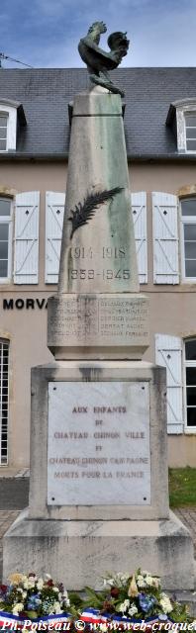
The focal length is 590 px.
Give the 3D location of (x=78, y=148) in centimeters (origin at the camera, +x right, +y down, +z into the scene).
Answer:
(-13, -117, 413)

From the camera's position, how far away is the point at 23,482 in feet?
31.9

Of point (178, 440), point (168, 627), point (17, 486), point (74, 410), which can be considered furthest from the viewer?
point (178, 440)

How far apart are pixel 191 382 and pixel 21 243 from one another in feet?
14.3

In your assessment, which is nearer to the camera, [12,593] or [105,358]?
[12,593]

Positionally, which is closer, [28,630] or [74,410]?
[28,630]

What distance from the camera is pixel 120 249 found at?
13.1 feet

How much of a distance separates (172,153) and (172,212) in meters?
1.26

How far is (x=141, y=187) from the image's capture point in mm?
12055

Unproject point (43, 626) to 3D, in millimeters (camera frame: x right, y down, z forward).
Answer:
(-250, 1412, 2699)

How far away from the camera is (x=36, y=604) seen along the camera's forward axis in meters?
2.77

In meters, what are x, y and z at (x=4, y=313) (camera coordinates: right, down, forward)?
(-1.84, -0.07, 11.70)

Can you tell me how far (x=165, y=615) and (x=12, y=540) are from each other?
42.9 inches

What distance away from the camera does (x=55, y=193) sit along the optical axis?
11914mm

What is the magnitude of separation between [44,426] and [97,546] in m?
0.76

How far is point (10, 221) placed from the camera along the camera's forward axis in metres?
12.1

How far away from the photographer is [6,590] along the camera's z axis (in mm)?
2863

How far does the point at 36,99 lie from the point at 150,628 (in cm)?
1363

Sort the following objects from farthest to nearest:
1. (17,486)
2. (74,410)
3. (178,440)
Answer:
(178,440)
(17,486)
(74,410)

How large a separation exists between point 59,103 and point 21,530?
1242 centimetres

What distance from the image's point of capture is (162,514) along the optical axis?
3553mm

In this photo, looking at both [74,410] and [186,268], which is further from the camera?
[186,268]

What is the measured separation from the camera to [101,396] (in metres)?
3.67
